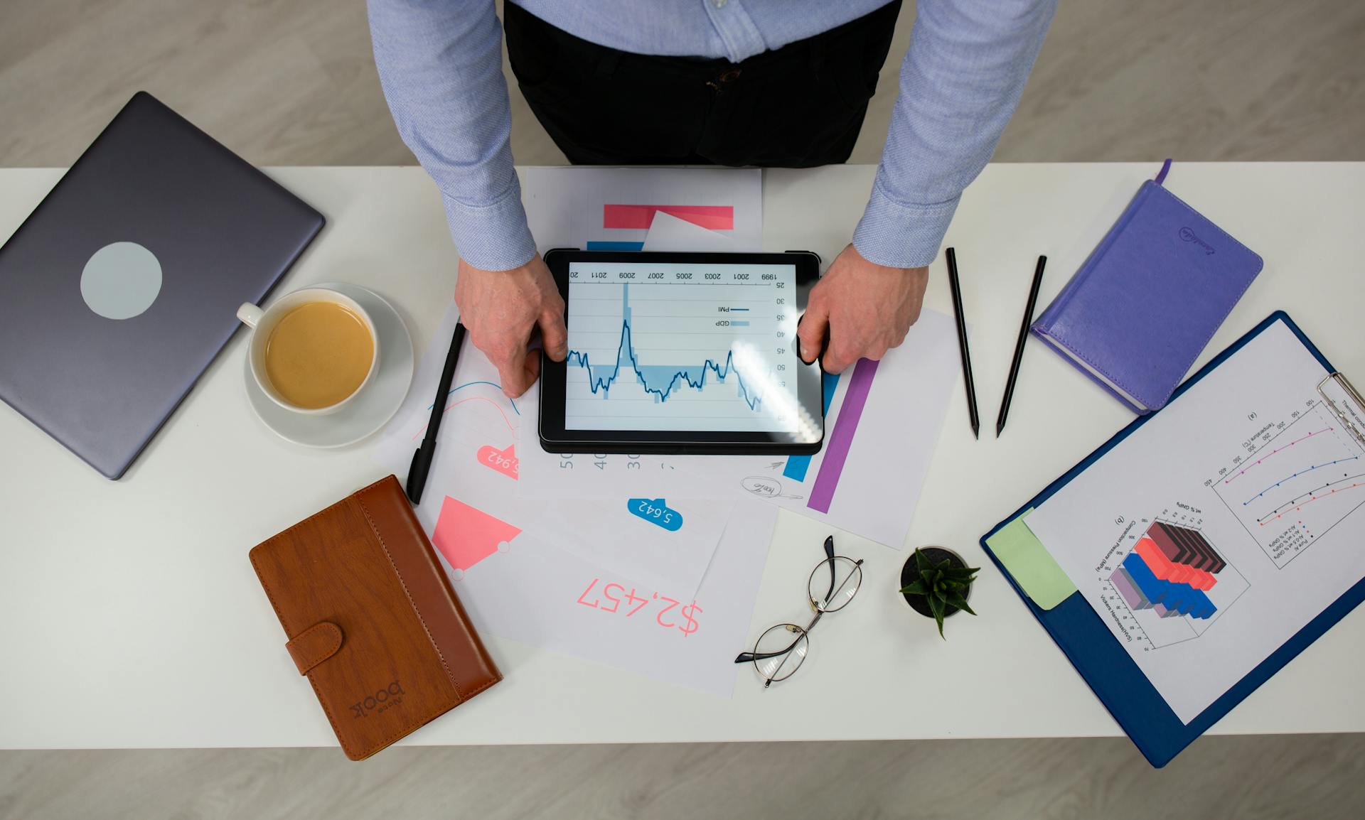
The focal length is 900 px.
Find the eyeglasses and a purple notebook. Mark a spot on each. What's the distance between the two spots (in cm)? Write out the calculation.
Eyeglasses: pixel (796, 637), depth ~ 82.1 cm
Purple notebook: pixel (1148, 299), depth ~ 85.6 cm
Difference in the image plane ~ 46.2 cm
Depth difference = 85.6 - 82.1 = 3.5 cm
Straight-line distance = sqrt(difference in the image plane**2 + depth difference**2) = sqrt(46.2**2 + 3.5**2) = 46.3 cm
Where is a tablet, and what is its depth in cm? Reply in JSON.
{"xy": [682, 357], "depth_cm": 81.3}
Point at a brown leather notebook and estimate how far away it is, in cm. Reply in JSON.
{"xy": [372, 619], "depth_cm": 78.3}
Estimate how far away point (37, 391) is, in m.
0.836
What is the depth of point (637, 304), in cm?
82.5
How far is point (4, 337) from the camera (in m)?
0.837
